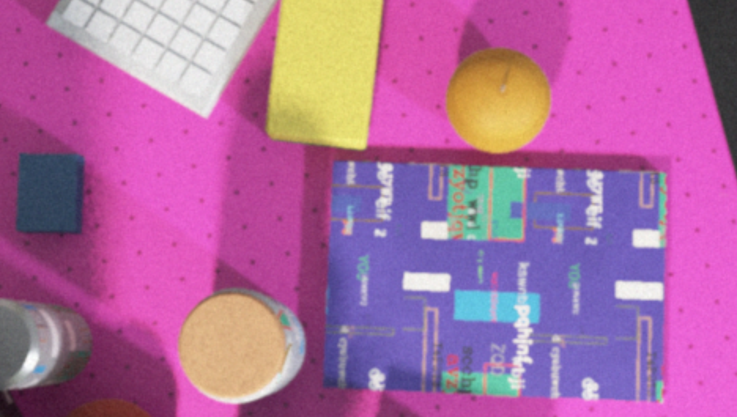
In this image, the depth of the jar at 240,345 is roughly 708 mm.
The straight-line distance between the jar at 240,345 and the block at 51,192 is 209 mm.
The estimated depth of the block at 51,192 from the camera is 834 mm.
The z-distance from the camera to the sponge at 325,66 is 829 mm.
In this image, the depth of pixel 411,195 is roughly 838 mm.
